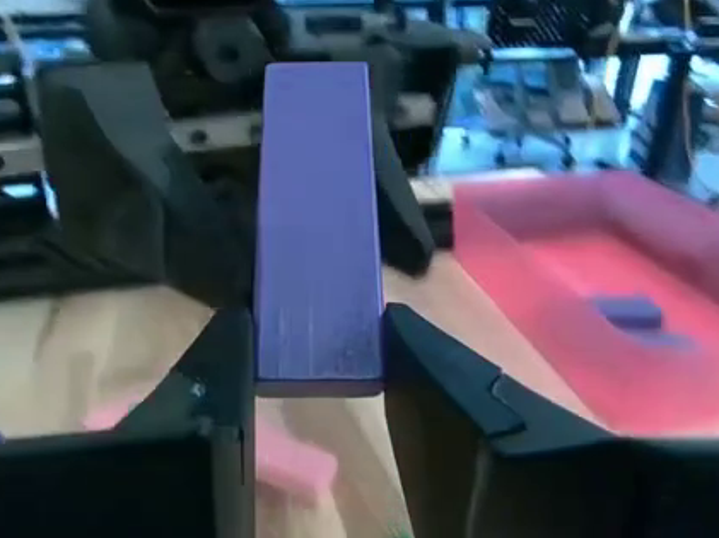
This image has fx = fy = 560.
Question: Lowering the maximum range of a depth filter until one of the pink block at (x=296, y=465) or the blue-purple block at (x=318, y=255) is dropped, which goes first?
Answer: the pink block

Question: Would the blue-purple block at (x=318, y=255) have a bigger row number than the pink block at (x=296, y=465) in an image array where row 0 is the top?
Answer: no

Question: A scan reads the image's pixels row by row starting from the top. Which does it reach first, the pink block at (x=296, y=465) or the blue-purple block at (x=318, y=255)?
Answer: the blue-purple block

